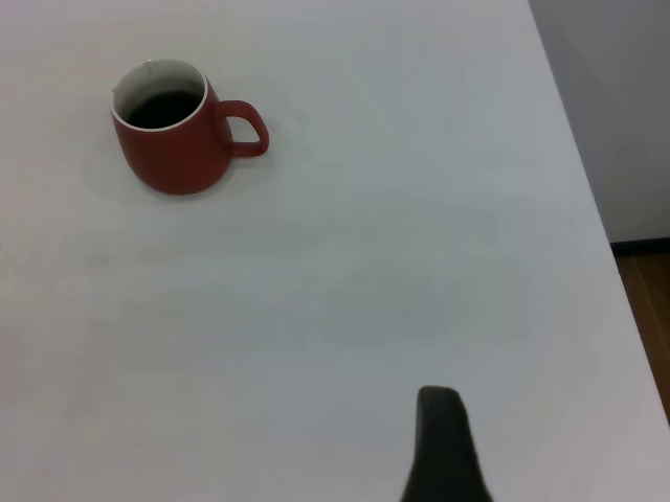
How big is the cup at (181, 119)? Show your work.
Actual size ≈ 11.8 cm
Edges: (146, 62), (218, 179)
Size in the image = √((218 − 146)² + (179 − 62)²) = 137 px
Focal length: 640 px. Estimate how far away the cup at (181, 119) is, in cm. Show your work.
Distance = focal length × actual size ÷ size in the image = 640 × 11.8 ÷ 137 = 55.1 cm
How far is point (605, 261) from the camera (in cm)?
53.5
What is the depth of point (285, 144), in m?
0.60
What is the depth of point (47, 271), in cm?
53.8
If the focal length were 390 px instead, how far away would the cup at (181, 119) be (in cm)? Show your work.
Distance = focal length × actual size ÷ size in the image = 390 × 11.8 ÷ 137 = 33.6 cm
